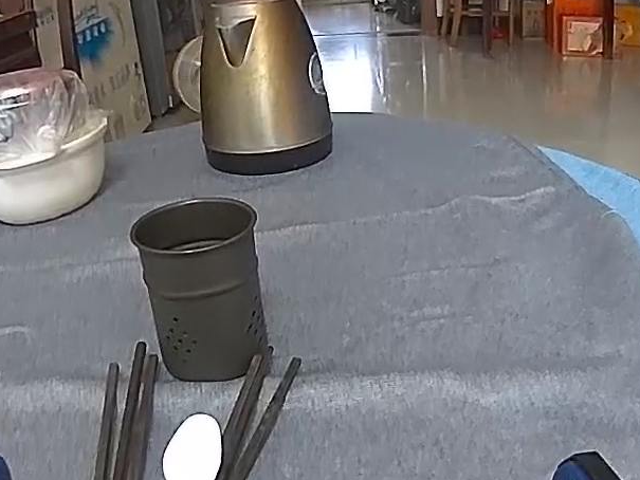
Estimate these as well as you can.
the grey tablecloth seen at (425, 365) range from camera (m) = 0.396
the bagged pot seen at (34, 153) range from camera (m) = 0.608
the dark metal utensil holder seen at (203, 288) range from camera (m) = 0.369
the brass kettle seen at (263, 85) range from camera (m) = 0.655
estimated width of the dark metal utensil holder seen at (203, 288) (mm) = 68
